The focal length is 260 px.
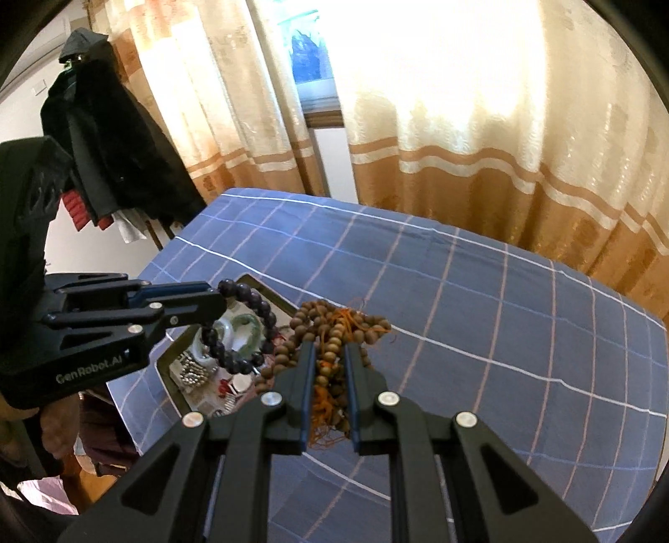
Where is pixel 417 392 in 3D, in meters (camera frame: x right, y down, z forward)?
(0.098, 0.118, 0.250)

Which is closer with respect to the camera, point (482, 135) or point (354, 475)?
point (354, 475)

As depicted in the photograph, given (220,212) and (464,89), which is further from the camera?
(220,212)

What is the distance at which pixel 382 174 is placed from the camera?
2.429 ft

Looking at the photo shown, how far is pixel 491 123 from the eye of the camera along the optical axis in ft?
1.524

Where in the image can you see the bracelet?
(268, 322)

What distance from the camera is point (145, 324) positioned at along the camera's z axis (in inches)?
3.91

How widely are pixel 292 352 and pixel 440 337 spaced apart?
214mm

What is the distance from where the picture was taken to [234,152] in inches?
36.54

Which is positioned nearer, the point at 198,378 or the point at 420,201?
the point at 198,378

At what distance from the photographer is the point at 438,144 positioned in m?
0.546

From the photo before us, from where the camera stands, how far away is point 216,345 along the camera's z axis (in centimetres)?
16.2

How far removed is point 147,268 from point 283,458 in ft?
1.780

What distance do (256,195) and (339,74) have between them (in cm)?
39.5

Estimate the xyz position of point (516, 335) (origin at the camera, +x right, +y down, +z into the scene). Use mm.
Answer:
(238, 63, 252)

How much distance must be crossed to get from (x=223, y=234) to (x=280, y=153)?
409mm

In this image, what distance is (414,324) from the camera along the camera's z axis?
30.2 centimetres

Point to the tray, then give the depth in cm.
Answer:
[259,284], 36.1 cm

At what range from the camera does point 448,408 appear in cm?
22.9
